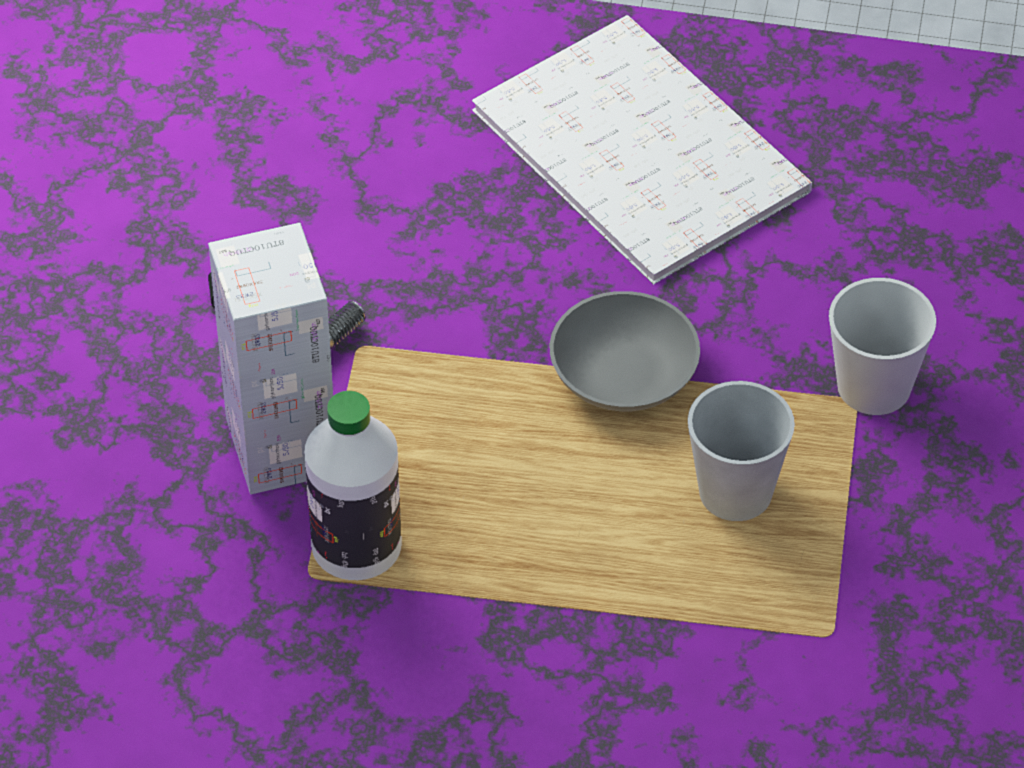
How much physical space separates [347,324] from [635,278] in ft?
0.77

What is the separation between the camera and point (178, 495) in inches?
104.36

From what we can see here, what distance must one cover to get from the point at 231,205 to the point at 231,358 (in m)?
0.30

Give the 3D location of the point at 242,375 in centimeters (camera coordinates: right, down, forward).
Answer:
(-19.3, -0.6, 254.2)

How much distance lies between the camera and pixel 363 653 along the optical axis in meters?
2.56

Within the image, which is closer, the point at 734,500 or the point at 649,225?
the point at 734,500

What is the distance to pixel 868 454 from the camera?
267.5cm

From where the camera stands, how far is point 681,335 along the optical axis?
2.72 metres

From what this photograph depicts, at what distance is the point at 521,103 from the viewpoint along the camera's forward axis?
289.0cm

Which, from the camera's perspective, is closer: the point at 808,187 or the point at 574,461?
the point at 574,461

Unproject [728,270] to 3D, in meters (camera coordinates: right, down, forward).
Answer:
(0.170, -0.089, 2.791)

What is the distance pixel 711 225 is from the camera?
280.5 cm

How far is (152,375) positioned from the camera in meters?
2.72

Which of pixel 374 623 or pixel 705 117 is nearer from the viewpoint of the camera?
pixel 374 623

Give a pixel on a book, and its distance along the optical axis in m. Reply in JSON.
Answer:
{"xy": [641, 148], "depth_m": 2.858}

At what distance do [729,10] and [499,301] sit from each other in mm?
1243

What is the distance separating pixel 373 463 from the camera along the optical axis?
8.244ft

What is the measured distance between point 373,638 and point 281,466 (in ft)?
0.51
